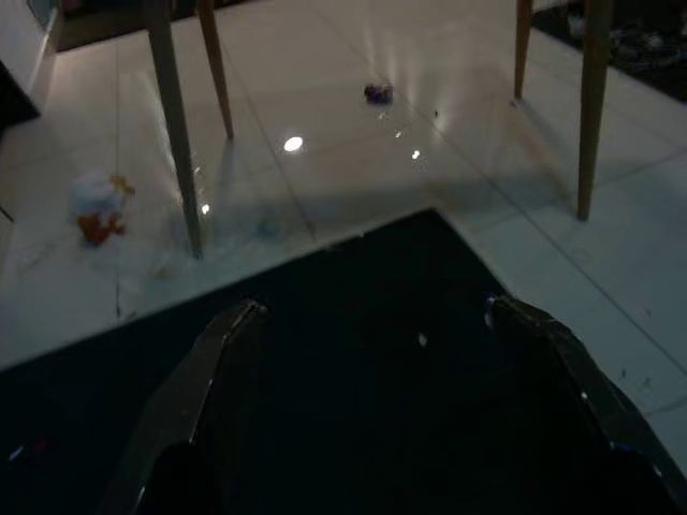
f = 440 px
* **the point at (633, 317) depth from viewpoint:** 91.7 cm.
* **the point at (169, 221) camera range:** 126.7 cm.
* **estimated 3D distance, the point at (185, 418) to the point at (492, 201):** 117.6 cm.
* **Distance (the point at (169, 221), the point at (122, 255)):** 15.5 cm.
